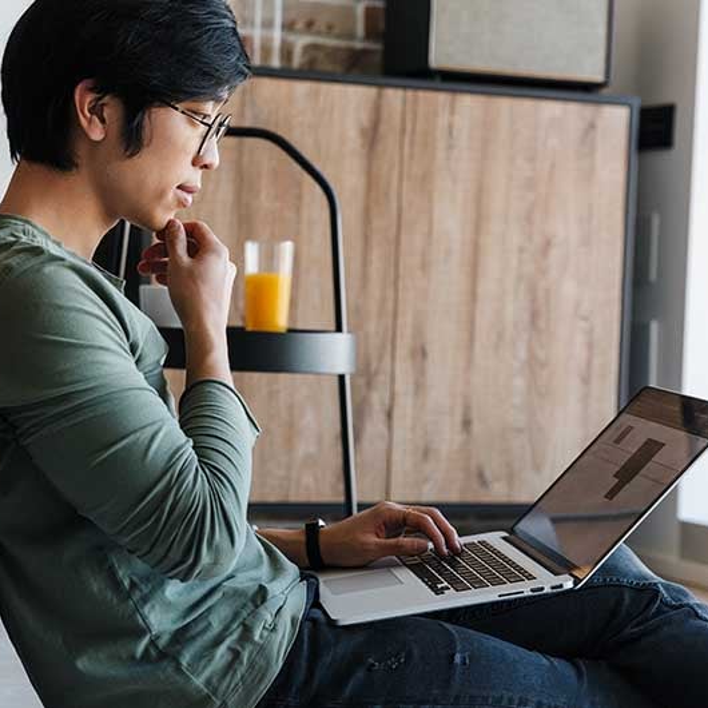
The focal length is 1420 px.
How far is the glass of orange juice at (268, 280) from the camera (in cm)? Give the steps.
Opposite edges: (275, 243), (274, 332)
Actual size: about 13.4 cm
Apparent size = sqrt((275 - 274)^2 + (332 - 243)^2) = 89 px
Depth = focal length * actual size / apparent size = 1420 * 13.4 / 89 = 213.8 cm
